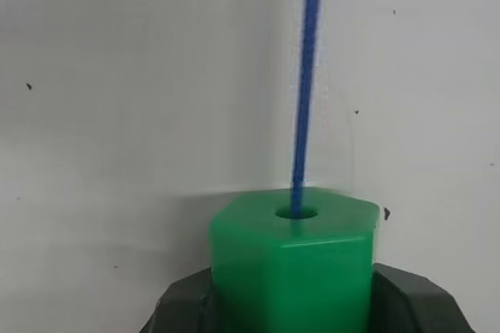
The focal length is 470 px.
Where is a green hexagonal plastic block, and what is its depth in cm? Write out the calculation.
Location: (292, 278)
Edge pixels: (218, 293), (369, 293)
Span in the image = 369 - 218 = 151 px
Physical span ~ 2.7 cm
Depth = focal length * physical span / span in the image = 470 * 2.7 / 151 = 8.4 cm
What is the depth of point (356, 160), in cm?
10.5
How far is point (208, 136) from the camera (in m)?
0.097
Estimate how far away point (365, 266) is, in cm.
8.1
